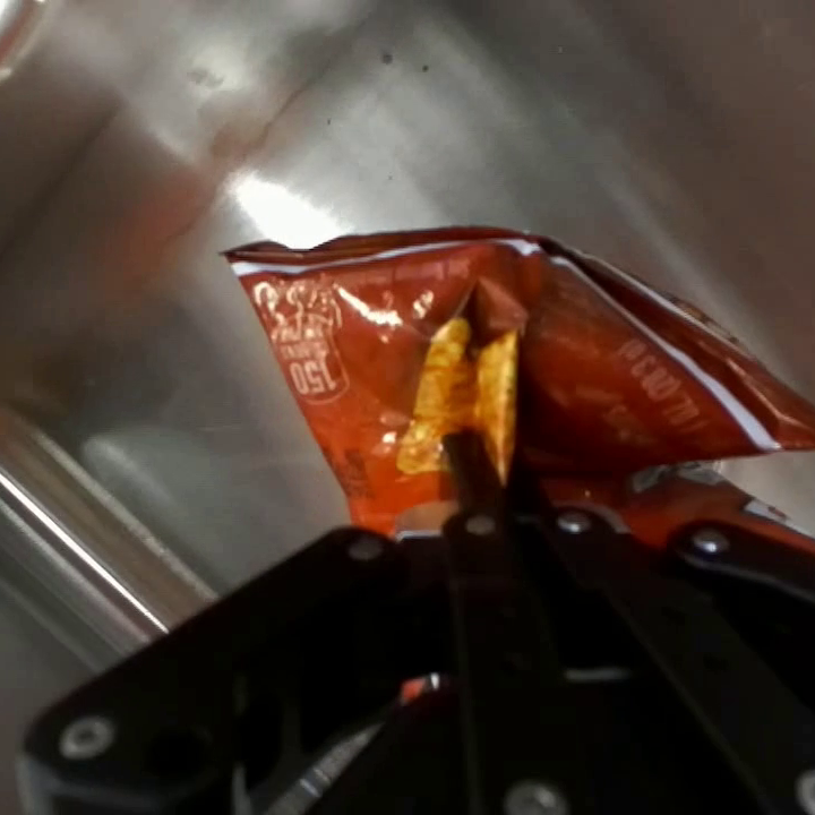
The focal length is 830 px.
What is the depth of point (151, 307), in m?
0.27
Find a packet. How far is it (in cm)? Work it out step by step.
Location: (451, 329)
Edge pixels: (516, 232), (560, 492)
Size in pixels = √((560 - 516)² + (492 - 232)²) = 264 px
Physical size ≈ 4.8 cm
Distance from the camera = focal length · physical size / size in pixels = 830 · 4.8 / 264 = 15.1 cm
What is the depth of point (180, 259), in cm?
26.1
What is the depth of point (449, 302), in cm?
14.8
